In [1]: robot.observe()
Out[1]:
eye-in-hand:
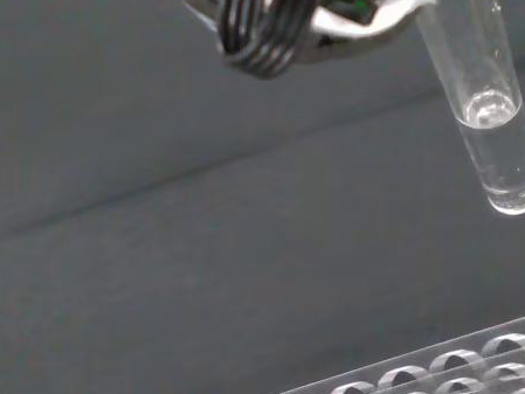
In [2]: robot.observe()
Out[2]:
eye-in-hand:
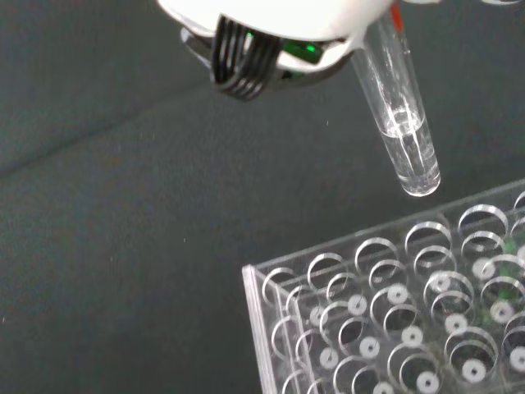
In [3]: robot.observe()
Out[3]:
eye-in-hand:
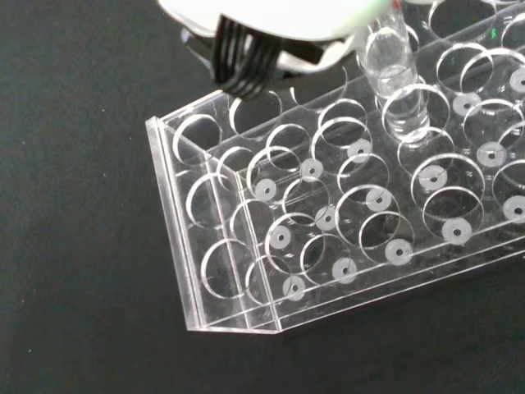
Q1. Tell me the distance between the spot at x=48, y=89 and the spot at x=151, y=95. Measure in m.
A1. Roughly 0.078 m.

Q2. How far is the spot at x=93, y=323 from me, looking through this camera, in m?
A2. Roughly 0.261 m.

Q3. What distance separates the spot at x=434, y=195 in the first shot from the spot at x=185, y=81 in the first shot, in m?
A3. Roughly 0.218 m.

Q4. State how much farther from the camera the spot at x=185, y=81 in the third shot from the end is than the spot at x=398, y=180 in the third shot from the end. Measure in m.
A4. Roughly 0.098 m.

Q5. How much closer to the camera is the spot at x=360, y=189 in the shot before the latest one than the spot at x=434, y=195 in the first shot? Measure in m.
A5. 0.115 m.

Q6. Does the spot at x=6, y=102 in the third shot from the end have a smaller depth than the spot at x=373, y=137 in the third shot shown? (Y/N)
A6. N.

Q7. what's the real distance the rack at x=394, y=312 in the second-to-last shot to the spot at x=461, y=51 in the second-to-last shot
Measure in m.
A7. Roughly 0.182 m.

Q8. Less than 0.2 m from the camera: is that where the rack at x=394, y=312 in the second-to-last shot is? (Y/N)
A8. N.

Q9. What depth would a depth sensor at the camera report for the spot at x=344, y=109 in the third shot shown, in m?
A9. Roughly 0.235 m.

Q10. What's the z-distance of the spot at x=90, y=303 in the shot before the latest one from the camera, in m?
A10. Roughly 0.364 m.

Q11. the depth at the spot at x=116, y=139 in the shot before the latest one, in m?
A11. Roughly 0.423 m.

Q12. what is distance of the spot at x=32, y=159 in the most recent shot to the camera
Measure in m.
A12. Roughly 0.306 m.

